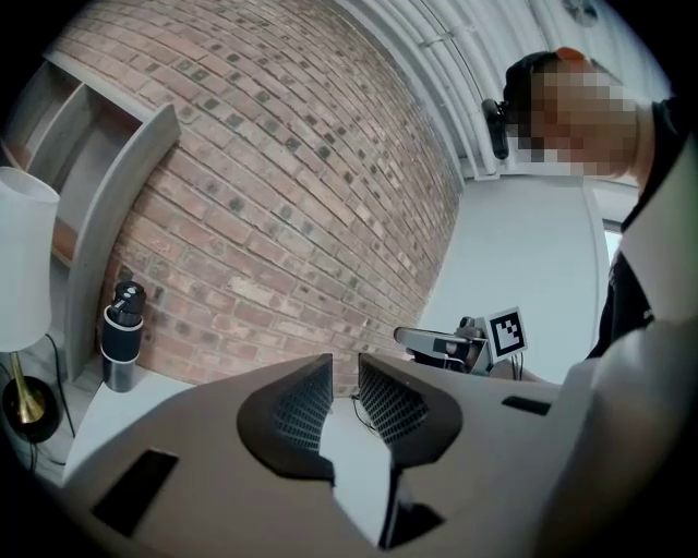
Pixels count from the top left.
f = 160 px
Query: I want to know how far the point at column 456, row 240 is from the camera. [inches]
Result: 45.1 inches
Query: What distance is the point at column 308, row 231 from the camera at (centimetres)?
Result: 47.6 centimetres
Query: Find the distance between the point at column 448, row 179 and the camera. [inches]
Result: 40.1 inches
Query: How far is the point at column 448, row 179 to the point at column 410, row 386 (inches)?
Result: 56.4 inches
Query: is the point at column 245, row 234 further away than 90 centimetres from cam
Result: no
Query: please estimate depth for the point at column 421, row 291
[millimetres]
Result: 988 millimetres
